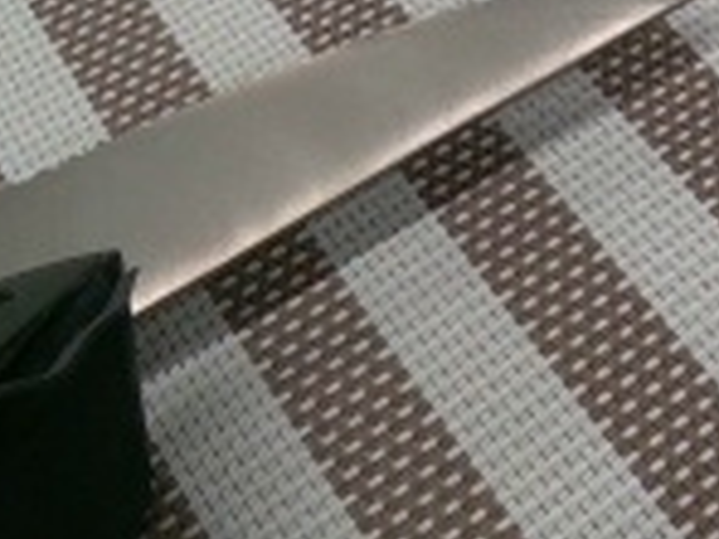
Tell me the distance from the viewpoint to the striped placemat at (629, 381). (Unit: meters) Roughly is fine.
=> 0.10 metres
Give me the depth of pixel (235, 483). (Unit: meters) Roughly is fine.
=> 0.10 metres
Checking: how far is the table knife at (337, 128) from pixel (230, 337), in meters? Roughly is fine.
=> 0.02 metres
